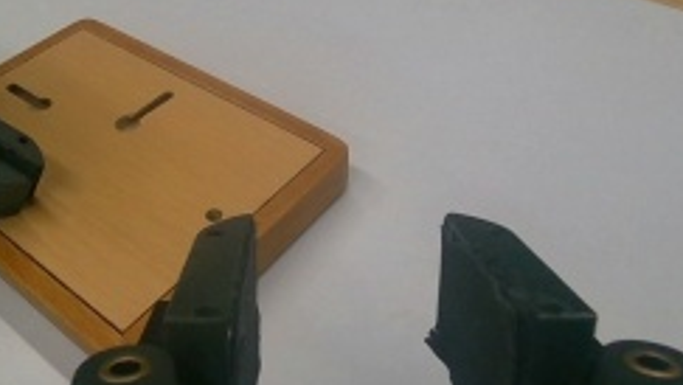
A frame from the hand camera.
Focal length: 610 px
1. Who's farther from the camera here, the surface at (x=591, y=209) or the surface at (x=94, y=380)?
surface at (x=591, y=209)
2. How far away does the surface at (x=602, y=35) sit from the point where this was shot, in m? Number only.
0.337
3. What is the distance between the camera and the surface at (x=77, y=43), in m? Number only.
0.295
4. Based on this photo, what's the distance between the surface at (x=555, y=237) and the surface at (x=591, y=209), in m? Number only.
0.023
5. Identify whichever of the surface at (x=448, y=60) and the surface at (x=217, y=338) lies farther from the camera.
surface at (x=448, y=60)
